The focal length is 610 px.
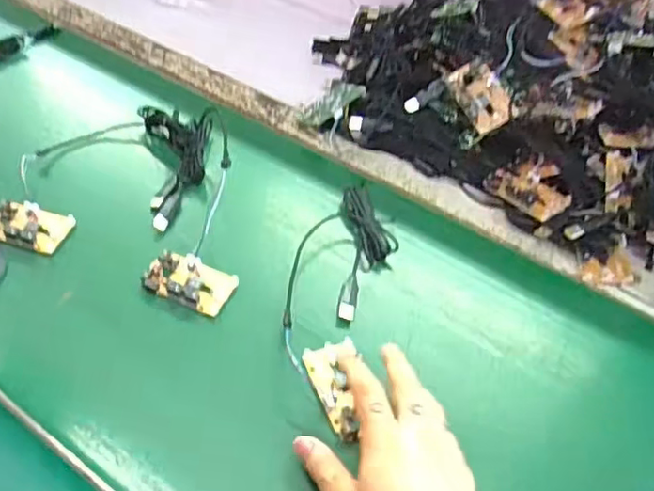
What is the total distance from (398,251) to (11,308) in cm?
35.1

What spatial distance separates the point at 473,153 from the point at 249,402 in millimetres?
371

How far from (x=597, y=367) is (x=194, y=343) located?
336 millimetres

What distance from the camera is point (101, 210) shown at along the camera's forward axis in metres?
0.586

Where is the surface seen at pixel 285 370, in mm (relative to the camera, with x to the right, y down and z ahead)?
(-34, 100, 490)

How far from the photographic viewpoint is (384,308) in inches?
21.62

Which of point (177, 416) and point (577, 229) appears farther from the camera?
point (577, 229)

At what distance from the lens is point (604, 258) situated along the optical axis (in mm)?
613

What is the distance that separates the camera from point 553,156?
26.25 inches

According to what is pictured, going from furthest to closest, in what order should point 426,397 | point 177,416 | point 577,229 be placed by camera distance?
point 577,229 → point 177,416 → point 426,397

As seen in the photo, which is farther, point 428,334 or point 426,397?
point 428,334

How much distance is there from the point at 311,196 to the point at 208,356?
0.779 feet

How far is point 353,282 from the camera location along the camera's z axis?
55.8cm

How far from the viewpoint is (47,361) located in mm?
470

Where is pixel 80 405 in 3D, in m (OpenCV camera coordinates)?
(-0.195, 0.127, 0.469)

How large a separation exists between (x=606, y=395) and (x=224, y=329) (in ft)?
1.034

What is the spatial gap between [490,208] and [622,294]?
14.8 cm

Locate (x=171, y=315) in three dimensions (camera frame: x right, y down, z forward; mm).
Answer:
(-133, 60, 513)

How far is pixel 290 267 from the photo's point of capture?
21.74 inches

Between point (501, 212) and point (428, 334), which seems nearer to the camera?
point (428, 334)

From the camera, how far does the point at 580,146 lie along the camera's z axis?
2.277ft

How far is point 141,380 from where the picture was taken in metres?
0.489

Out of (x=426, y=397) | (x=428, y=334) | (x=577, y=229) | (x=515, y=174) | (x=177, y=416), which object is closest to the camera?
(x=426, y=397)
